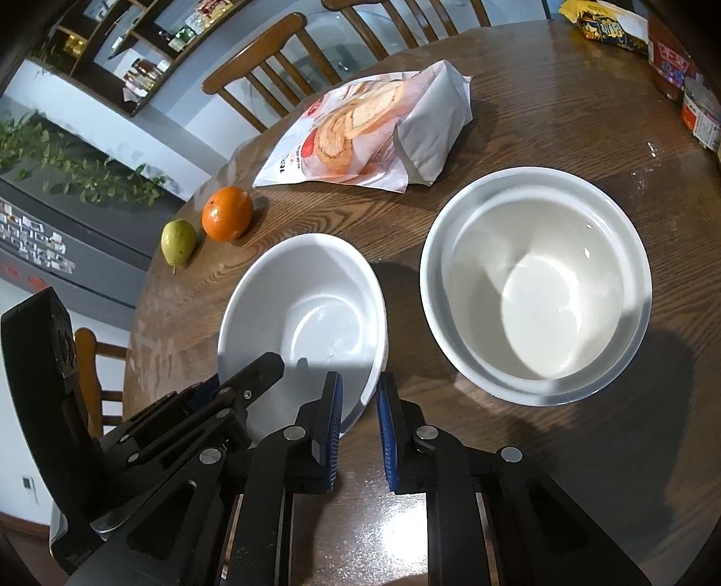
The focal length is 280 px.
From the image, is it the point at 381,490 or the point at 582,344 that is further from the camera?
the point at 381,490

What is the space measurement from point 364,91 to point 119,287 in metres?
1.41

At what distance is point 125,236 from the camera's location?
33.66 inches

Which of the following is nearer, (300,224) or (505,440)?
(505,440)

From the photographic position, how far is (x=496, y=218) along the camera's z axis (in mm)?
98

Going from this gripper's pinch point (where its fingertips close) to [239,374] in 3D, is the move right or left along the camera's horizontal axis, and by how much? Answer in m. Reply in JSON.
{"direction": "left", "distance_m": 0.065}

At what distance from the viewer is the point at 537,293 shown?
0.386 ft

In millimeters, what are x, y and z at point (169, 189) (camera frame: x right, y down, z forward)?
(-928, -582, 1043)

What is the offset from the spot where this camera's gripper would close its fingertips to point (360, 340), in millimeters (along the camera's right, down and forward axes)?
(0, -18, 33)

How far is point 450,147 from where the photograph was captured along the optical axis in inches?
6.46

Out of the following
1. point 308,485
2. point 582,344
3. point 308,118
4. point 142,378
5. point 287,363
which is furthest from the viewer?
point 142,378

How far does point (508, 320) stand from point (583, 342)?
0.04m

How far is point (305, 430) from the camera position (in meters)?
0.08

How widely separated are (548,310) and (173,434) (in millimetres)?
183

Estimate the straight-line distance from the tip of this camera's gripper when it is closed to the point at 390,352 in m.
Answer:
0.04

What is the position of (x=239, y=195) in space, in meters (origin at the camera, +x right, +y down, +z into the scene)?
(-0.122, -0.115, 0.250)

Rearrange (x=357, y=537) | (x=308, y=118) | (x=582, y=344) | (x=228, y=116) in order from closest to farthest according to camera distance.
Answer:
(x=582, y=344) → (x=357, y=537) → (x=308, y=118) → (x=228, y=116)

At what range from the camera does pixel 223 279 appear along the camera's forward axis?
0.909 ft

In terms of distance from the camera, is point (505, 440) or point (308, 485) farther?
point (505, 440)

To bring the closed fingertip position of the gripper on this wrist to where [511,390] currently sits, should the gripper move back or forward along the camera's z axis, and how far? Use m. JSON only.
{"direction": "back", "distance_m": 0.060}

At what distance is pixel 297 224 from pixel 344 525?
0.785 feet

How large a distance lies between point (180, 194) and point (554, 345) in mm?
1510

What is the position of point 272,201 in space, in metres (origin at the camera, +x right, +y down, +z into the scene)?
(-0.092, -0.115, 0.273)

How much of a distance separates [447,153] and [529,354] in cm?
13.8

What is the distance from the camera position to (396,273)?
17.2cm

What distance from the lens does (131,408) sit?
1.185ft

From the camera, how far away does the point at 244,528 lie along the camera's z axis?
0.134 ft
